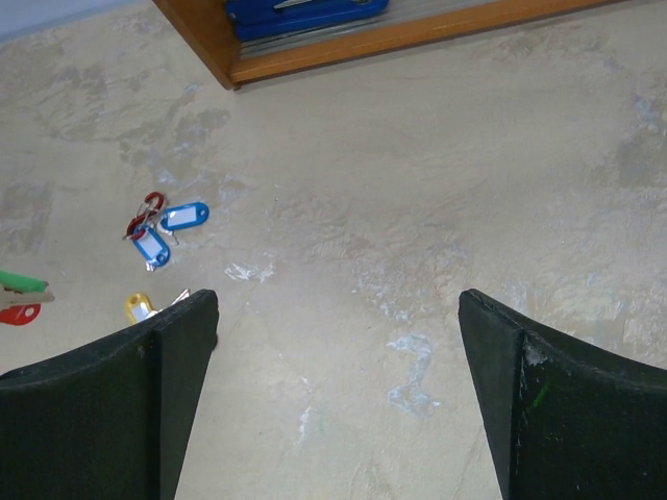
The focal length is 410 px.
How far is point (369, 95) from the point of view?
36.9 cm

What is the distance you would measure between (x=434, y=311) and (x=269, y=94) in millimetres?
258

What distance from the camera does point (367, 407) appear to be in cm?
30.1

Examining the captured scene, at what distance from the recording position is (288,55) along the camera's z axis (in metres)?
0.373

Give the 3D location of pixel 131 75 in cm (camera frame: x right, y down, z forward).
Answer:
(-23.2, -20.0, 45.0)

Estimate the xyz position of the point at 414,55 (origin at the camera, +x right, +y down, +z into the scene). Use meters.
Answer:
(0.067, -0.181, 0.368)

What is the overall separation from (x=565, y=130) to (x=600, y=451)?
310 millimetres

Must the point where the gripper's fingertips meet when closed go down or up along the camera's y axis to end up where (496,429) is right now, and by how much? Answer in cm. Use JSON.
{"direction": "down", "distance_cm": 3.4}

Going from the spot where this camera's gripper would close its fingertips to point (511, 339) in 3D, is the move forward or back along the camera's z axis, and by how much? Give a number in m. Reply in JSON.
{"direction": "back", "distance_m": 0.045}

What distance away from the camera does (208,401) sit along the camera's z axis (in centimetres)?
33.2

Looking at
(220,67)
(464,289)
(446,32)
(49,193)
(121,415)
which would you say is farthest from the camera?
(49,193)

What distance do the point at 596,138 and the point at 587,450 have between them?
1.012ft

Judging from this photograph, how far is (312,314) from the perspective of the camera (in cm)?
33.0

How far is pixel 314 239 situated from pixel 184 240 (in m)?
0.125

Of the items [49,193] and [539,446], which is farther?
[49,193]

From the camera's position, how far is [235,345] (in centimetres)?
33.9

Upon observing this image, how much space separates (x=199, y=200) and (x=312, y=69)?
0.165 meters

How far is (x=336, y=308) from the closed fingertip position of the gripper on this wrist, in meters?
0.178

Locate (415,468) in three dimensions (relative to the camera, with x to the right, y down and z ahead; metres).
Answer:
(0.052, 0.148, 0.283)

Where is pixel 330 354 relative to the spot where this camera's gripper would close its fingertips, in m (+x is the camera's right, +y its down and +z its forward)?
(-0.006, 0.061, 0.168)

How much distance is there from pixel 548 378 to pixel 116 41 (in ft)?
1.848

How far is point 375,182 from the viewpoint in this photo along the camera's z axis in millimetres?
345

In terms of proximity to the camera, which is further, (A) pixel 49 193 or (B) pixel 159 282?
(A) pixel 49 193

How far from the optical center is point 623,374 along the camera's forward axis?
2.87 inches

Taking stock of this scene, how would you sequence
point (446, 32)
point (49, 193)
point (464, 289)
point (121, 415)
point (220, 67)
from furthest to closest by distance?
1. point (49, 193)
2. point (220, 67)
3. point (446, 32)
4. point (464, 289)
5. point (121, 415)

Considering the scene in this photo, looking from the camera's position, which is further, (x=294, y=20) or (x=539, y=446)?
(x=294, y=20)

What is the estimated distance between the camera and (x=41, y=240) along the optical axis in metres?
0.420
